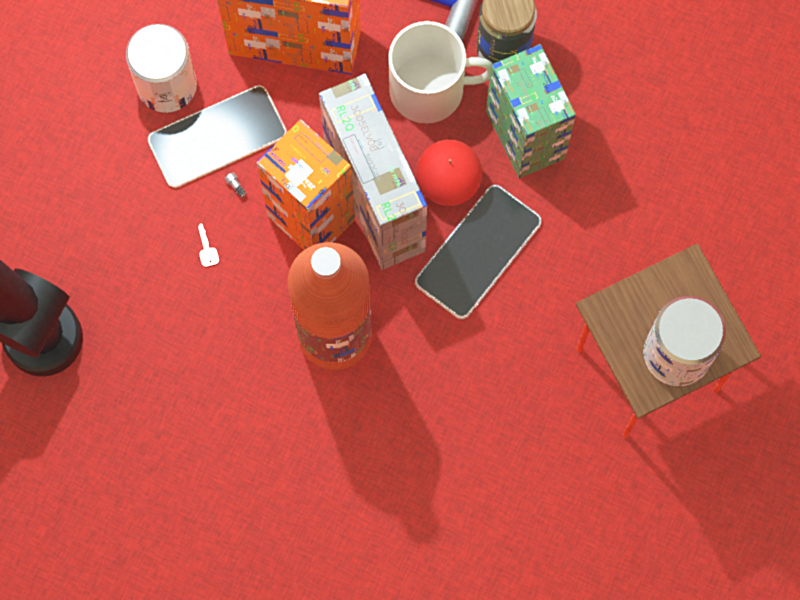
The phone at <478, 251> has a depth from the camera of 245 centimetres.
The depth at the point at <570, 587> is 236 centimetres.
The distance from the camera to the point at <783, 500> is 238 centimetres.
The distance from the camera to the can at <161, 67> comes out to 241 centimetres.
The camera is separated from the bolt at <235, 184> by 247 centimetres.
